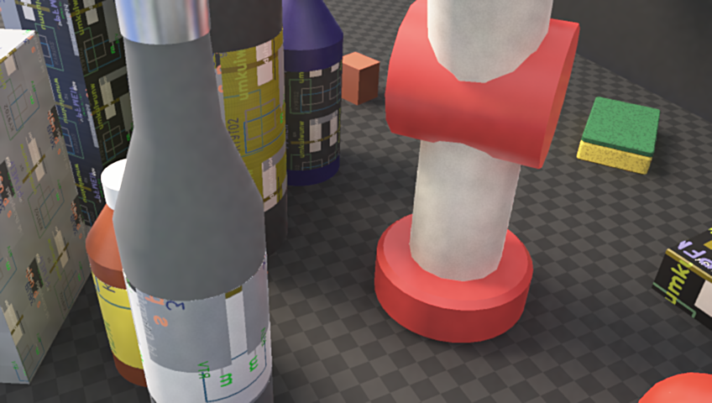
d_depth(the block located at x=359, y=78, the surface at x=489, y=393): 275 millimetres
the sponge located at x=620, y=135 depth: 576 millimetres
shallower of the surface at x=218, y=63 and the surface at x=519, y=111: the surface at x=519, y=111
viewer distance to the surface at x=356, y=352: 388 millimetres
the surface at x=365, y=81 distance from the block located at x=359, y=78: 11 millimetres
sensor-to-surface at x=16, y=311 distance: 341 millimetres
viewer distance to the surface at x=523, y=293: 395 millimetres
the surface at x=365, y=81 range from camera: 651 millimetres
